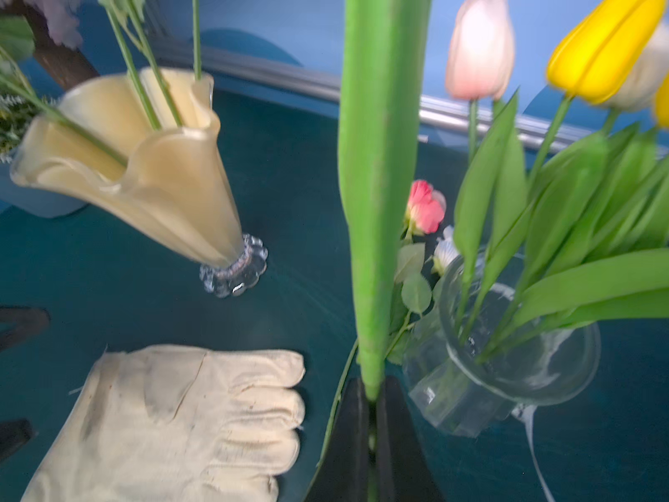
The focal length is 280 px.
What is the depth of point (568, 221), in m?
0.154
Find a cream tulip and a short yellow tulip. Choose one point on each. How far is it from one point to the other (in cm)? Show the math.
Cream tulip: pixel (481, 46), depth: about 14.2 cm
Short yellow tulip: pixel (593, 60), depth: about 12.9 cm
Offset across the image: about 4.8 cm
Depth offset = 14.2 - 12.9 = 1.3 cm
Straight-line distance = sqrt(offset across the image^2 + depth offset^2) = sqrt(4.8^2 + 1.3^2) = 5.0 cm
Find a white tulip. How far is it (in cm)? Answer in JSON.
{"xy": [634, 95], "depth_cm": 14.5}
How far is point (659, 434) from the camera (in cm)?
29.1
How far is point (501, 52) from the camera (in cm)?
14.2
